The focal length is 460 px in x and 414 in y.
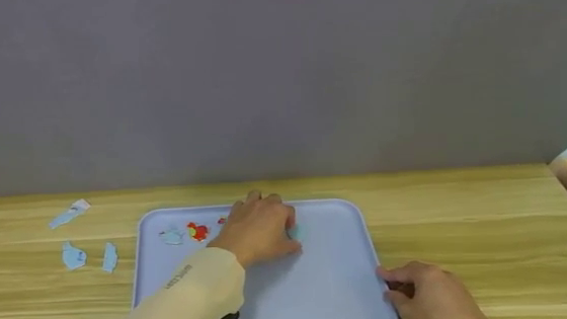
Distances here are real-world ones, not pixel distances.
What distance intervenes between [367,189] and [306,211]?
9.8cm

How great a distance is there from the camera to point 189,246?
597 mm

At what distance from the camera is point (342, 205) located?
0.659 meters

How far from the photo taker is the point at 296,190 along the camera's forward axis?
0.689 m

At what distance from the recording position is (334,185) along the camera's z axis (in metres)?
0.700

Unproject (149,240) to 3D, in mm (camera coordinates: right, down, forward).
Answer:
(-178, 120, 593)

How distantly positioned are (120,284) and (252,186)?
25.9 cm

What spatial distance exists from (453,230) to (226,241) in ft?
1.004

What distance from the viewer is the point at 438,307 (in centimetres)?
47.1

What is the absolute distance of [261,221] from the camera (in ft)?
1.685

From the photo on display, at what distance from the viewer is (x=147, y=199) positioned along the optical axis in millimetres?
666

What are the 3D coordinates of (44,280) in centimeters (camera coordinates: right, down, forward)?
(-31.1, 17.6, 54.2)

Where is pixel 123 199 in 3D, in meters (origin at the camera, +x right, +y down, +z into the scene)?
(-0.241, 0.066, 0.664)

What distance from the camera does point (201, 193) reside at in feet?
2.239

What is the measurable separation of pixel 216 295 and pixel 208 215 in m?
0.227

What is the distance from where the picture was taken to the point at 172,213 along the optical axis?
63.5 cm
